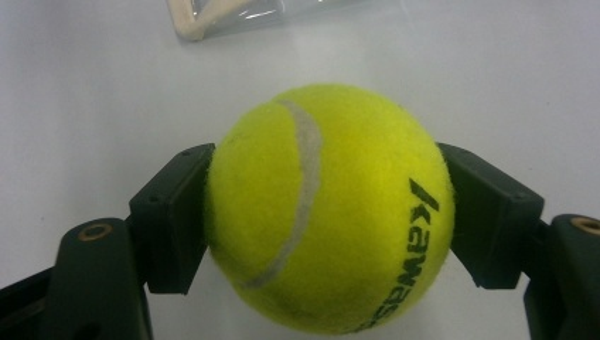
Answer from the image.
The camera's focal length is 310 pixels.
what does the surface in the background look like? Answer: it's a plain, smooth, whitish-grey surface.
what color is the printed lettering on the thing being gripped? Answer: black
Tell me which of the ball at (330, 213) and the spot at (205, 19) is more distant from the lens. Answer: spot at (205, 19)
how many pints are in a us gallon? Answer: 8 pints
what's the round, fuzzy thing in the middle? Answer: it's a tennis ball.
